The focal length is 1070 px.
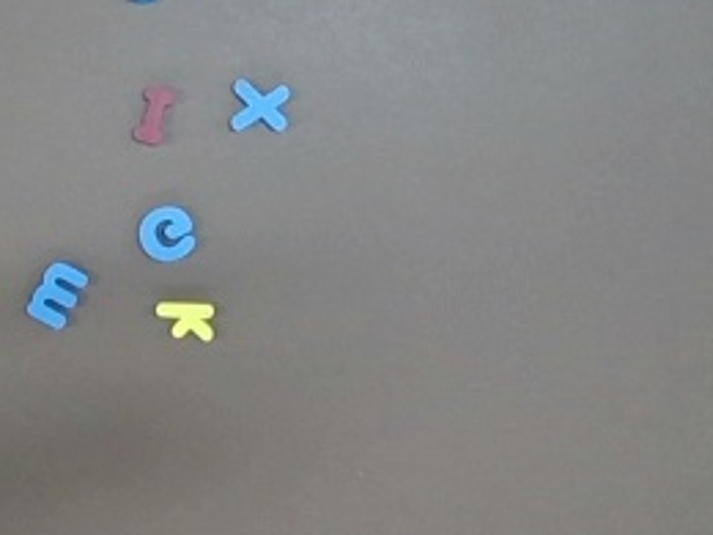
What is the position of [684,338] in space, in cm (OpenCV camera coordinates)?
(19.2, 4.3, 66.1)

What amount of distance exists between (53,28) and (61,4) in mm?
15

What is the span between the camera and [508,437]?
2.150ft

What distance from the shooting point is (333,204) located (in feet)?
2.036

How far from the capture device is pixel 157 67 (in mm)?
595

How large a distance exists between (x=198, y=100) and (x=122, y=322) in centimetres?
13.7

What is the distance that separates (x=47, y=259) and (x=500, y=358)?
273 millimetres

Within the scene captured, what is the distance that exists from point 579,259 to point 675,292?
6.2 cm

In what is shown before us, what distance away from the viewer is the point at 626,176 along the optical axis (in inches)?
25.29

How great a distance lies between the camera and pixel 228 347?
62.4 centimetres

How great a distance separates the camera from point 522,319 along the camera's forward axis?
64.6 cm

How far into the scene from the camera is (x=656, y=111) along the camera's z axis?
25.16 inches

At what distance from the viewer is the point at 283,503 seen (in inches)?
25.27

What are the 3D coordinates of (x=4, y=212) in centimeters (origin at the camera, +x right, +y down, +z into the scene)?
(-20.4, -3.2, 59.4)

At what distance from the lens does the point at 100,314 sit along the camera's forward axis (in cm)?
61.0

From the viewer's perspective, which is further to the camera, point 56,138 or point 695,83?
point 695,83

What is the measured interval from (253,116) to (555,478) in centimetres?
28.4

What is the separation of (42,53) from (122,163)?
76mm

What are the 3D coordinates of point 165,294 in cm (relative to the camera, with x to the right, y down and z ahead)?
(-11.2, 1.6, 61.4)
